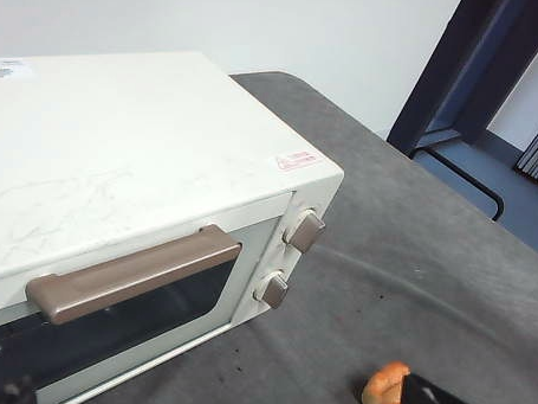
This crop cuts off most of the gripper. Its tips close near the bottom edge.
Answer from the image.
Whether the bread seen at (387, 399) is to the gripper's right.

yes

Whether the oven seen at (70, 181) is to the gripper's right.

no

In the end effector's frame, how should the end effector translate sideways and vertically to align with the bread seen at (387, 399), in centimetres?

The alignment correction needed for the bread seen at (387, 399) in the tool frame is 16 cm to the right and 23 cm down.

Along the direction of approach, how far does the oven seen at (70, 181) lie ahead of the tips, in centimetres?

Only counting the approach direction, the oven seen at (70, 181) is forward of the fingertip plane by 22 cm.

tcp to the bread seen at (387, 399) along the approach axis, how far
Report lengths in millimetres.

In the gripper's forward direction, the gap from the tips to the bread seen at (387, 399) measures 335 mm.

